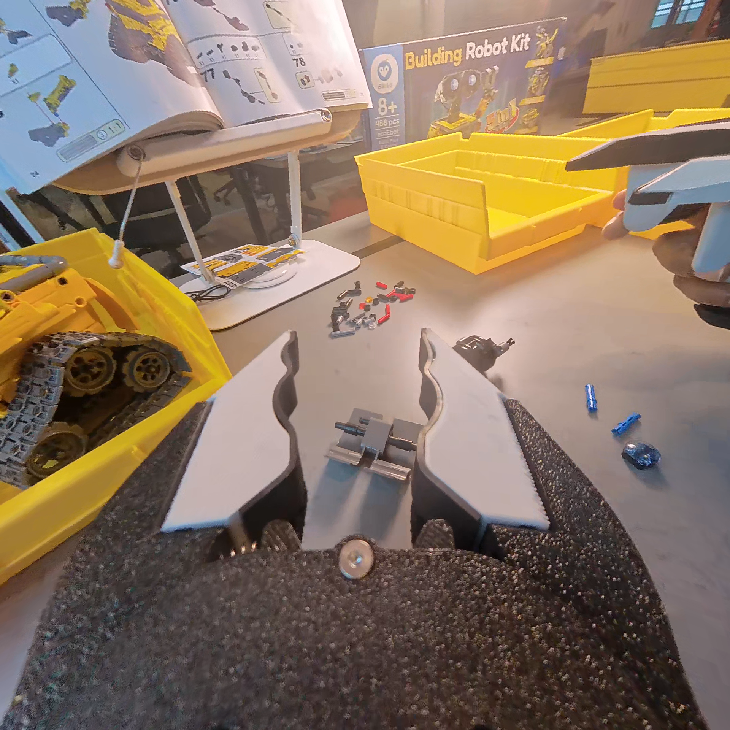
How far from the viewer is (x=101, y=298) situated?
0.794 ft

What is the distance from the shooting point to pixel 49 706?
0.04 meters

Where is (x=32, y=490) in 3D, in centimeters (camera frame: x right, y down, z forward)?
(-16.9, 6.4, 15.5)

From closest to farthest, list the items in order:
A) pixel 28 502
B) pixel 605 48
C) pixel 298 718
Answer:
pixel 298 718
pixel 28 502
pixel 605 48

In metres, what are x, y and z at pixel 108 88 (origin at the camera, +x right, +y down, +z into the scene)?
(-0.181, -0.196, 0.216)

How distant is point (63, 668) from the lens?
43 millimetres

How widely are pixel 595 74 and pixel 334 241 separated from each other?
31.35 inches

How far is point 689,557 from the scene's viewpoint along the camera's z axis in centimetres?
14.6

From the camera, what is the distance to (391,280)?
38.5cm

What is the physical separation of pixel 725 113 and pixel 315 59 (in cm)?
53.8

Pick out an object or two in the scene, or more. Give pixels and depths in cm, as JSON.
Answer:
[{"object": "table", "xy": [553, 324], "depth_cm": 28.6}, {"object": "grey brick assembly", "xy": [373, 442], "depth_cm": 20.1}]

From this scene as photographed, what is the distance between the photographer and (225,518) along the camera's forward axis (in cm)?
6.2

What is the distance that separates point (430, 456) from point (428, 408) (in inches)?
1.46

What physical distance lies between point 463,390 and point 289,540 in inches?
2.56

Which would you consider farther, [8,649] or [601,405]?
[601,405]

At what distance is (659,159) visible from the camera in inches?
7.50

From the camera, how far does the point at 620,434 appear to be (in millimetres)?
193

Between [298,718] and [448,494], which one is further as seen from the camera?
[448,494]
